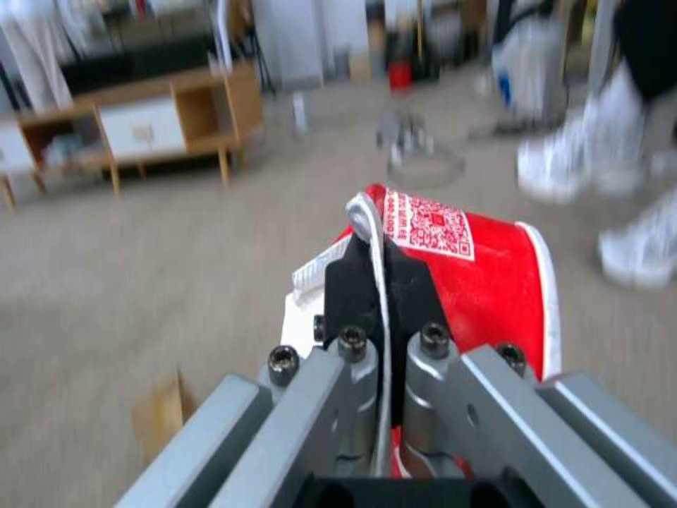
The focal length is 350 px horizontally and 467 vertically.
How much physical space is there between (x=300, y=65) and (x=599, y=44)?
307.5 cm

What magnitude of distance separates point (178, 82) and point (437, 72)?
2178mm

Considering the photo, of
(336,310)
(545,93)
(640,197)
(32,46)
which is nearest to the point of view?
(336,310)

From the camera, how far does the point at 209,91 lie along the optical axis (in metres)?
1.863

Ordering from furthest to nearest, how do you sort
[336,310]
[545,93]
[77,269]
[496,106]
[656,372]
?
1. [496,106]
2. [545,93]
3. [77,269]
4. [656,372]
5. [336,310]

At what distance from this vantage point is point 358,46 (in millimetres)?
4195

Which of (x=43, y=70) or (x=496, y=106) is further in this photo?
(x=43, y=70)

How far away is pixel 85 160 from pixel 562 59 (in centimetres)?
254.3

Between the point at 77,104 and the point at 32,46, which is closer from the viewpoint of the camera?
the point at 77,104

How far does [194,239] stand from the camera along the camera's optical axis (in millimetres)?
1274

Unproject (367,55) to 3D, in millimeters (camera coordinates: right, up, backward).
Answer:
(335, 1723, -3945)

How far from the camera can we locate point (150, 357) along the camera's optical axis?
0.800m

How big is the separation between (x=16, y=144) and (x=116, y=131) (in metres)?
0.625

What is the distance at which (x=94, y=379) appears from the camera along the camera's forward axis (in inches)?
30.43

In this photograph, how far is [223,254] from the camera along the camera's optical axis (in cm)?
114.3

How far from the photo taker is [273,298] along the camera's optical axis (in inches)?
35.49

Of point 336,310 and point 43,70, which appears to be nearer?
point 336,310

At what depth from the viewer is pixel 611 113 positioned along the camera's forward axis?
2.329ft

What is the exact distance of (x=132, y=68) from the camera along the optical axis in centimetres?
197.9

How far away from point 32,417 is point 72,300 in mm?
433

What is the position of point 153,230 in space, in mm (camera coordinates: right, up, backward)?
(-770, 76, -1422)

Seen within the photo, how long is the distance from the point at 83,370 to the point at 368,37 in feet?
12.120

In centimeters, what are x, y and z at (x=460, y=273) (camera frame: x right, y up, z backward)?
(5.0, -0.6, -14.0)
